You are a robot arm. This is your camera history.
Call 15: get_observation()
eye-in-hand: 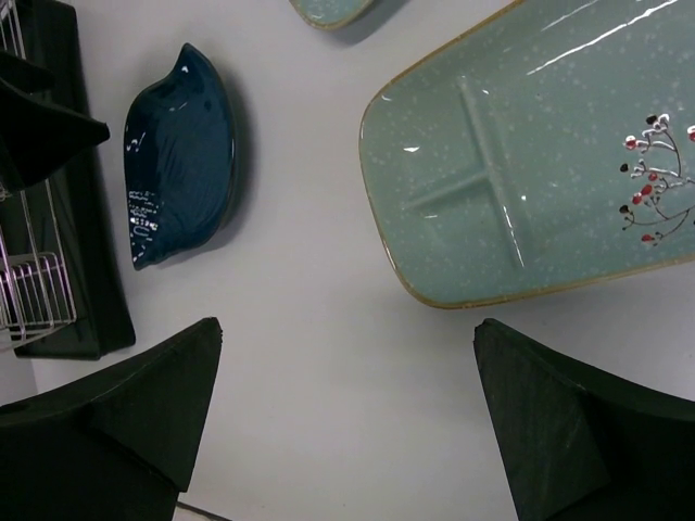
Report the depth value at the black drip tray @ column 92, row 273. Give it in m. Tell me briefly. 0.480 m or so.
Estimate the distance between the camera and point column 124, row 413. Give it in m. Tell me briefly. Approximately 0.086 m.
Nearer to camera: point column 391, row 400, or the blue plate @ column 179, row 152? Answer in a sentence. Point column 391, row 400 is nearer the lens.
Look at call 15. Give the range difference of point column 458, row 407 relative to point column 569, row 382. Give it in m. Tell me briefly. Just about 0.179 m.
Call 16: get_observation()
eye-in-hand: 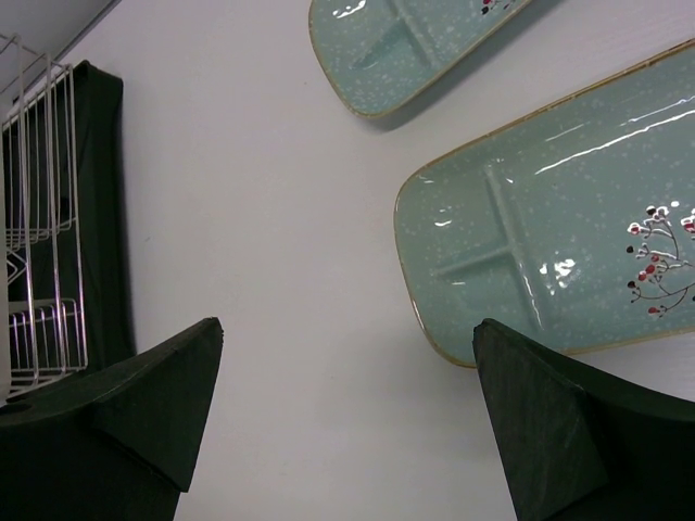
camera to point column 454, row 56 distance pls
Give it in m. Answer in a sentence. It's roughly 0.277 m from the lens.
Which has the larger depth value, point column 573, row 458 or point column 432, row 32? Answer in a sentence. That's point column 432, row 32.
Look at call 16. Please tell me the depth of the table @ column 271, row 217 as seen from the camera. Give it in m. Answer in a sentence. The table @ column 271, row 217 sits about 0.389 m away.
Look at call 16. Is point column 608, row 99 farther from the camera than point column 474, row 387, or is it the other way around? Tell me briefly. point column 474, row 387
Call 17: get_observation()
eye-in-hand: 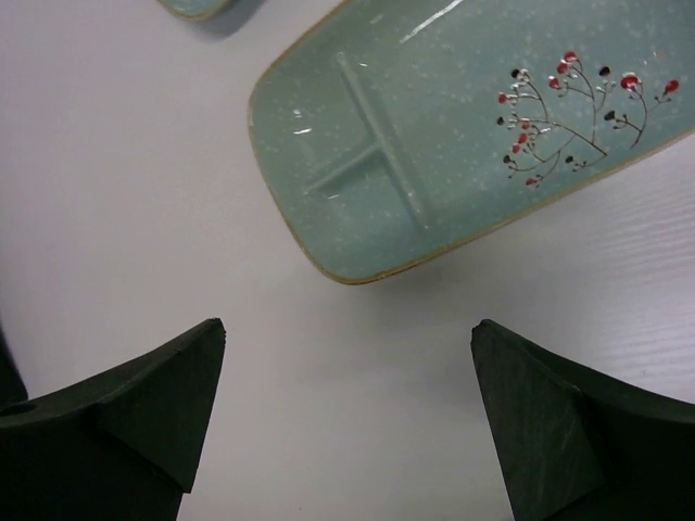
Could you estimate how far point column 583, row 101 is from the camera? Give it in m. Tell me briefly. Close to 0.193 m.
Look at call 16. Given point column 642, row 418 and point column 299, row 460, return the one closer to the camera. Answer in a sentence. Pretty sure it's point column 642, row 418.
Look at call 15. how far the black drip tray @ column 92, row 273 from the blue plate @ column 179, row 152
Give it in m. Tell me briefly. Around 0.203 m.
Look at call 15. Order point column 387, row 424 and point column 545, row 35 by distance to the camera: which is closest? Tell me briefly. Point column 545, row 35, it seems.
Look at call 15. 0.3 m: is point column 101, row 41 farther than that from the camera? yes
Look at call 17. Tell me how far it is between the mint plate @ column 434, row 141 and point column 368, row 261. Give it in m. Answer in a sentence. My estimate is 0.073 m.
